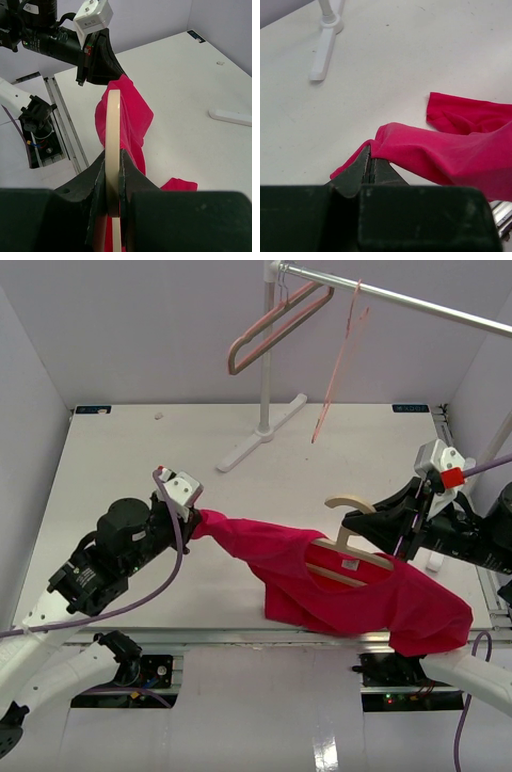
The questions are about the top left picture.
### Tell me if point (x=17, y=168) is nearer to the camera than 30 centimeters.
1. Yes
2. No
2. No

### Could you check if point (x=91, y=10) is closer to the camera than 60 centimeters?
1. Yes
2. No
1. Yes

### hey which is further back, point (x=147, y=188) or point (x=159, y=78)
1. point (x=147, y=188)
2. point (x=159, y=78)
2. point (x=159, y=78)

